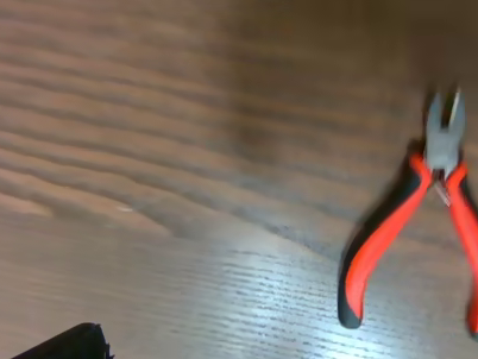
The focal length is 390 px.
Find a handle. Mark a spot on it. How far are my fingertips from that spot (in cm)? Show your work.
Where the fingertips would meet: at (293, 348), depth: about 9.5 cm
Handle: at (382, 225), depth: about 16.8 cm
Ahead = object depth - fingertip depth = 16.8 - 9.5 = 7.3 cm
Right of the fingertips: about 3.8 cm
Down from the fingertips: about -2.8 cm
Distance = sqrt(ahead^2 + right^2 + down^2) = sqrt(7.3^2 + 3.8^2 + (-2.8)^2) = 8.7 cm
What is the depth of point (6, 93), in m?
0.180
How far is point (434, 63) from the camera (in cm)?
15.9
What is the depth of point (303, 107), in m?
0.168
